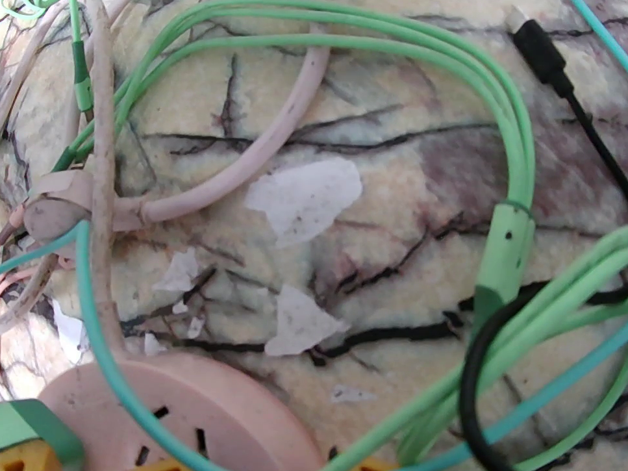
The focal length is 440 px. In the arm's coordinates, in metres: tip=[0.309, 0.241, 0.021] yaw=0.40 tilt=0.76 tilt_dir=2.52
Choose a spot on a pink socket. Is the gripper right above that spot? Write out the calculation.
Pink socket: pixel (203, 399)
Spot straight below the gripper: (283, 436)
Gap right in the image ≈ -0.020 m
Gap up in the image ≈ 0.007 m
Image right, in the arm's axes = (cos(yaw), sin(yaw)) = (cos(0.40), sin(0.40)) = (0.921, 0.389)
Image up, in the arm's axes = (-sin(yaw), cos(yaw)) = (-0.389, 0.921)
Move = gap right · image right + gap up · image up = -0.020 · (0.921, 0.389) + 0.007 · (-0.389, 0.921) = (-0.021, -0.001) m
Goal = tip + move = (0.309, 0.241) + (-0.021, -0.001) = (0.288, 0.240) m
Distance to move = √((-0.021)² + (-0.001)²) = 0.021 m
Lined up (within 0.02 m)? 0.021 ≥ 0.02, so no
